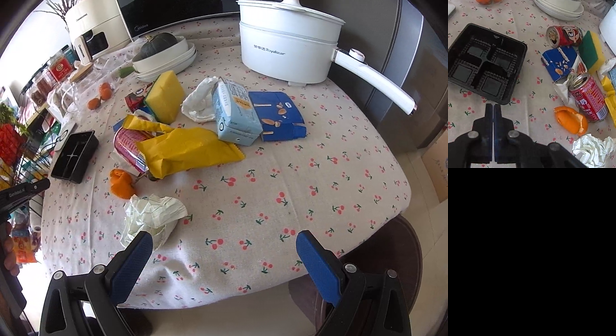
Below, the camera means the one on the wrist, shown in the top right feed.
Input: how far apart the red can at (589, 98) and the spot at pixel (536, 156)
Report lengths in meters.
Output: 0.178
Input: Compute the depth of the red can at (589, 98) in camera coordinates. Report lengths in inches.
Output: 8.5
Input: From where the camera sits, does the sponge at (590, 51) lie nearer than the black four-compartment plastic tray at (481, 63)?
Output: no
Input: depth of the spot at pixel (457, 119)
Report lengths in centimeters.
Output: 16.4
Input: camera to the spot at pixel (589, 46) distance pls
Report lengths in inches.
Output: 10.7
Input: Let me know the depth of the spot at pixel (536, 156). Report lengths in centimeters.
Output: 6.6
